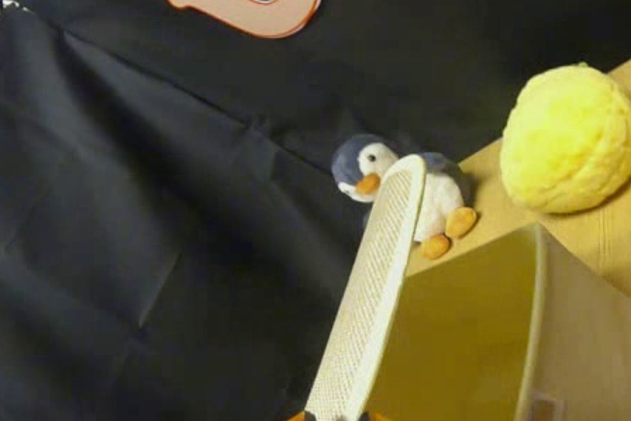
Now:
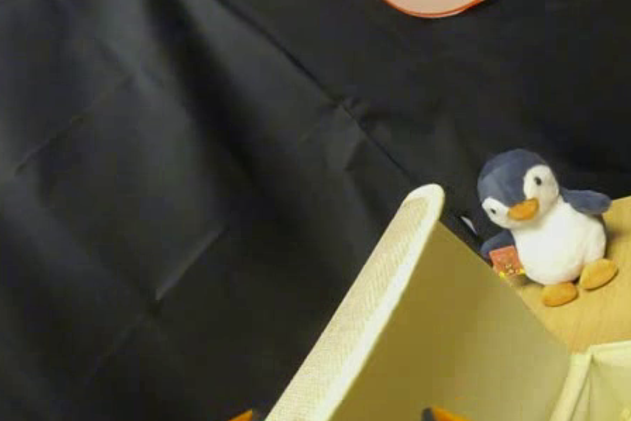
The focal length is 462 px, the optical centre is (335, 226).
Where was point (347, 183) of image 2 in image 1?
[275, 190]
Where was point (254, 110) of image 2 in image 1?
[181, 149]
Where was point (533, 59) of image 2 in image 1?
[376, 48]
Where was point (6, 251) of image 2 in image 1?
[14, 311]
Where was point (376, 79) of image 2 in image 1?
[269, 97]
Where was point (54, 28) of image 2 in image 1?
[0, 123]
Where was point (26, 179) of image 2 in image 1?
[13, 251]
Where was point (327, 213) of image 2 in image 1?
[264, 219]
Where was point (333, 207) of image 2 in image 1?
[268, 213]
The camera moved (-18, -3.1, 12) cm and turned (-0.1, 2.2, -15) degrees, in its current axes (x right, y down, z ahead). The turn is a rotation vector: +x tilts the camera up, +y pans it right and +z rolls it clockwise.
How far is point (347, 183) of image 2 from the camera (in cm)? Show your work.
In image 1: (275, 190)
Lens distortion: too large to triangulate
Estimated depth: about 99.9 cm
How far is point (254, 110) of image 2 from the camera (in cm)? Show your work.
In image 1: (181, 149)
Lens distortion: too large to triangulate
Estimated depth: about 95.5 cm
